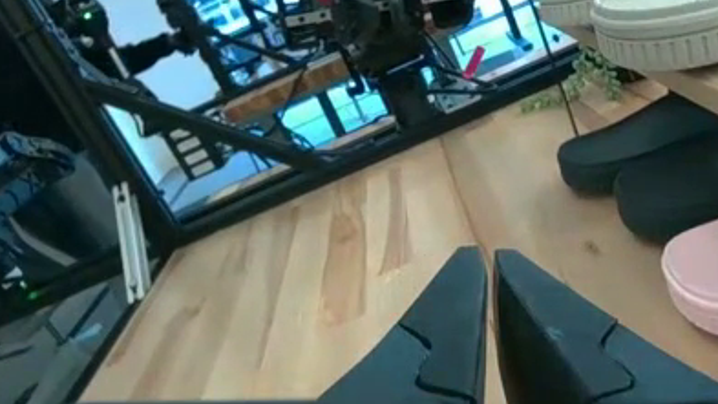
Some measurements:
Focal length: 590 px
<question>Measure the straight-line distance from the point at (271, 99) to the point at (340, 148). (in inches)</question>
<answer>Best guess: 43.8 inches.</answer>
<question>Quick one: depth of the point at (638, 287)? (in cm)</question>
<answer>Roughly 34.3 centimetres from the viewpoint.</answer>
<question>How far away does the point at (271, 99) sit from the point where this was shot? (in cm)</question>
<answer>Its depth is about 188.4 centimetres.</answer>
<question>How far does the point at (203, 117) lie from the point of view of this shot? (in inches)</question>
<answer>Around 31.1 inches.</answer>
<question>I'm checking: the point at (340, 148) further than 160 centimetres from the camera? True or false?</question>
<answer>False</answer>
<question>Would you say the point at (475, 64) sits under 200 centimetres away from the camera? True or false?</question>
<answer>True</answer>
